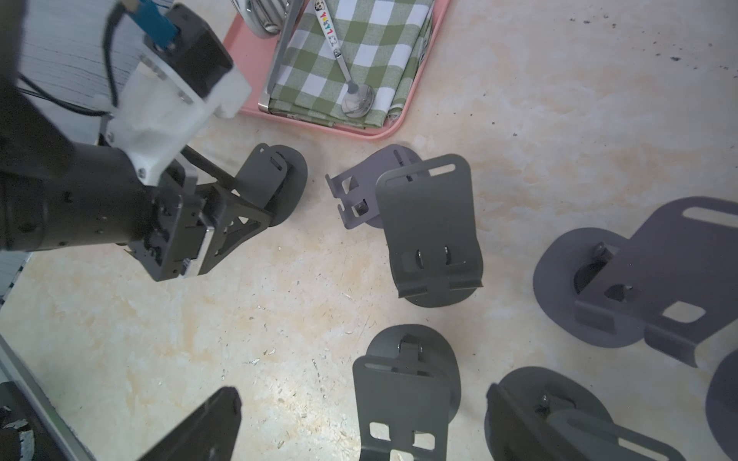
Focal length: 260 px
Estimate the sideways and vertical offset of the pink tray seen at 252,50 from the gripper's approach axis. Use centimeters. 16.4 to the left; 15.5 up
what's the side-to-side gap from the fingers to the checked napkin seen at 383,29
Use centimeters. 1.9 to the right
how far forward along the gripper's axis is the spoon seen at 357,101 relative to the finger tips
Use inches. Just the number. 9.9
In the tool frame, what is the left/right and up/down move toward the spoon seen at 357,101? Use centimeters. 0.9 to the left; 9.2 up
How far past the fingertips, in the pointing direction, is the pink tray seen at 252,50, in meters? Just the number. 0.385
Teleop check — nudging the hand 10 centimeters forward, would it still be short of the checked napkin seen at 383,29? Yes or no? Yes.
